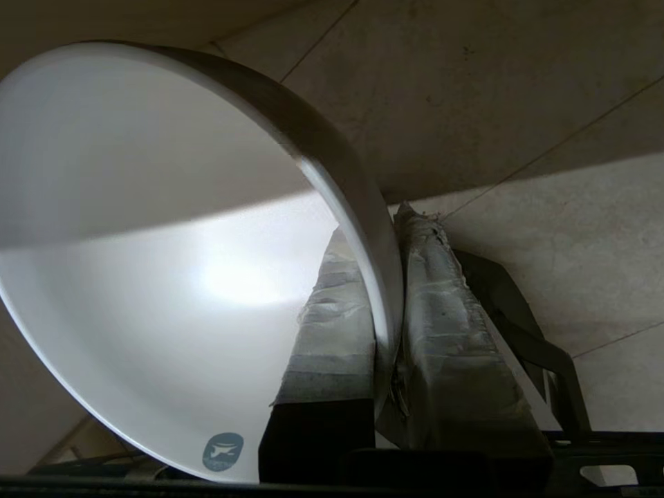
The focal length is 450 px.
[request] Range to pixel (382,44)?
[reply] I'd estimate 64.0 cm.
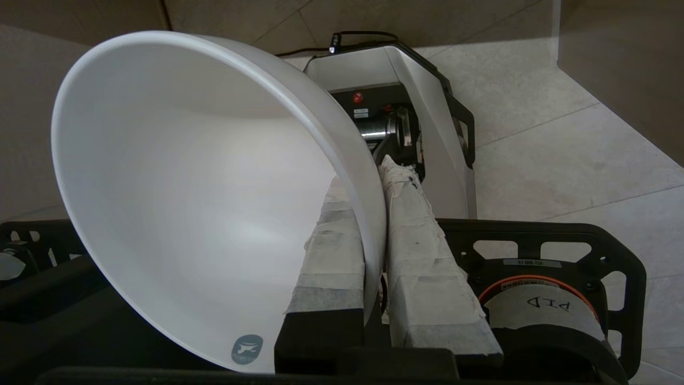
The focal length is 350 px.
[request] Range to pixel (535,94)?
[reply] I'd estimate 105.2 cm.
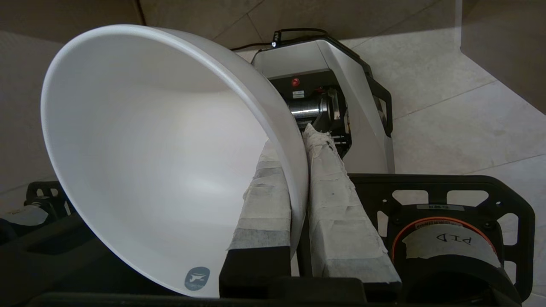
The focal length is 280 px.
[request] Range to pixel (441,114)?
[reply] I'd estimate 108.2 cm.
